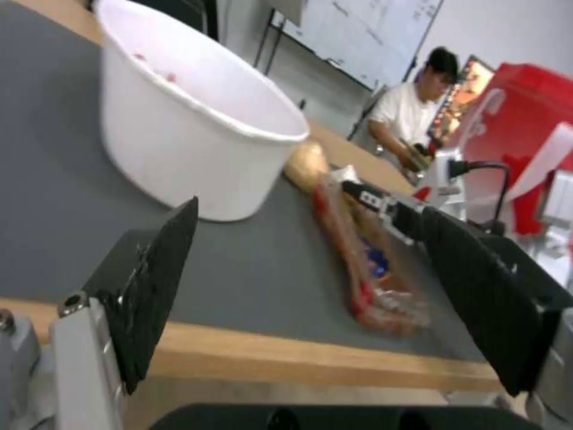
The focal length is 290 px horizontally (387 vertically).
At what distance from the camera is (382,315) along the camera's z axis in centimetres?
31.5

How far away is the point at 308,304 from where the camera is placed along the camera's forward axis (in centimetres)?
29.9

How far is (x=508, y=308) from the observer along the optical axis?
79 millimetres

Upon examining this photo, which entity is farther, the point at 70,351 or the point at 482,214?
the point at 482,214

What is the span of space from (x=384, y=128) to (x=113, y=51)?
2.102 m

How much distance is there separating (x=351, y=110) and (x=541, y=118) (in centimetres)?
316.1

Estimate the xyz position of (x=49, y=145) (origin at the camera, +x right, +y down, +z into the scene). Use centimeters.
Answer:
(-21.4, -4.9, 25.9)

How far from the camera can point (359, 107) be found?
339.6 cm

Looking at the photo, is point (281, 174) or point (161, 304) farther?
point (281, 174)

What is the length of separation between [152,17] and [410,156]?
1845 mm

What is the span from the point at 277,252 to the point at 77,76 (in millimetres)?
301

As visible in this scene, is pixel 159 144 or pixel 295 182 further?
pixel 295 182

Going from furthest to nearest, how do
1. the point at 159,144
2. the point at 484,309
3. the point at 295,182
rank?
the point at 295,182, the point at 159,144, the point at 484,309

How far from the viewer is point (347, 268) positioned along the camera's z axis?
0.386 m

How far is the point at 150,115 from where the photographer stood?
240 mm

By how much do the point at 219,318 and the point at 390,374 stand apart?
18.6 centimetres

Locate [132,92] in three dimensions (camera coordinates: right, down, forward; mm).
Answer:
(-126, -77, 236)

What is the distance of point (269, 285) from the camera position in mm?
290

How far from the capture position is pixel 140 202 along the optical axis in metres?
0.272

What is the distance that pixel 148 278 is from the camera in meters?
0.089

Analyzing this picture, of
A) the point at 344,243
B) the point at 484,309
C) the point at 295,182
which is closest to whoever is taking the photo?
the point at 484,309

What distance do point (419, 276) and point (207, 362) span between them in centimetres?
38.9

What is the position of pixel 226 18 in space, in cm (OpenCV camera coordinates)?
(-54.8, -136.7, 263.3)
